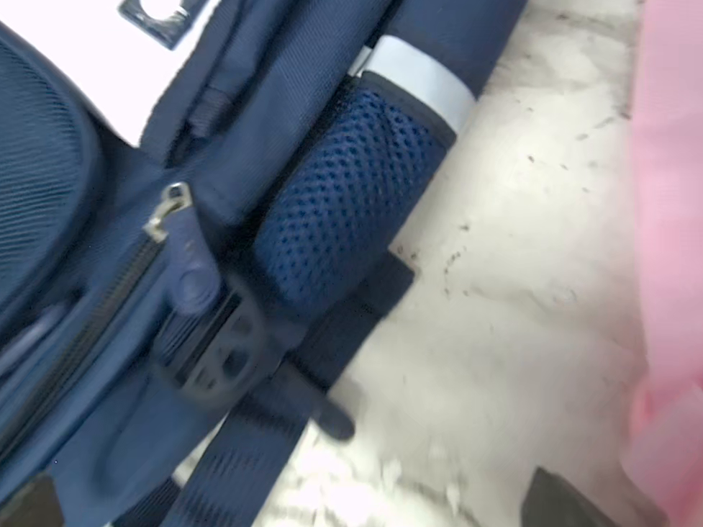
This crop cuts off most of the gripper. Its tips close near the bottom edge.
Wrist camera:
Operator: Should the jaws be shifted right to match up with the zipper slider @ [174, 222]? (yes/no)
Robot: no
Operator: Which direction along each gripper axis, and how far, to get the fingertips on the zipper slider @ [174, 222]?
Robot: left by 1.4 inches / up by 1.3 inches / forward by 2.2 inches
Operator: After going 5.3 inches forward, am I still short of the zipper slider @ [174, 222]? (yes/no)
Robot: no
